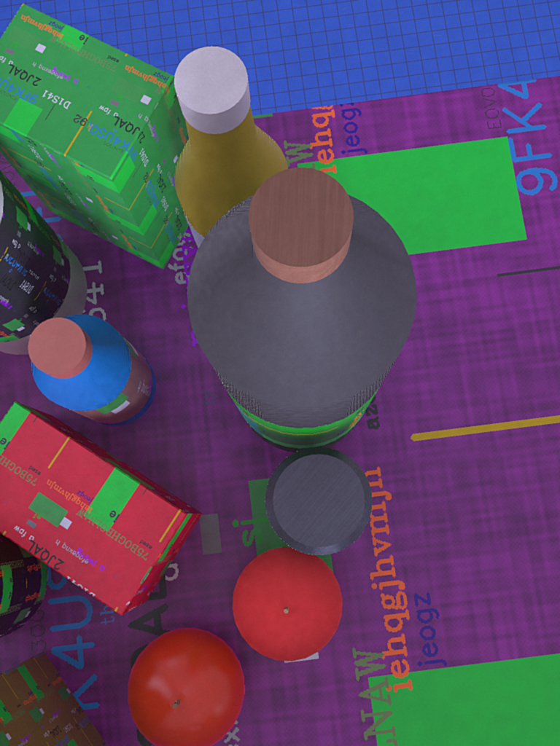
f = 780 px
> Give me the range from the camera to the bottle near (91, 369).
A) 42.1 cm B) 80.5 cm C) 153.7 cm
A
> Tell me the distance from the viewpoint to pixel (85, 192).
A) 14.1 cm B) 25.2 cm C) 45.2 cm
C
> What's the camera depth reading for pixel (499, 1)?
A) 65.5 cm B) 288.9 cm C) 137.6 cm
C
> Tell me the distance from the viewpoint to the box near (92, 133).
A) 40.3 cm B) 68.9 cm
A
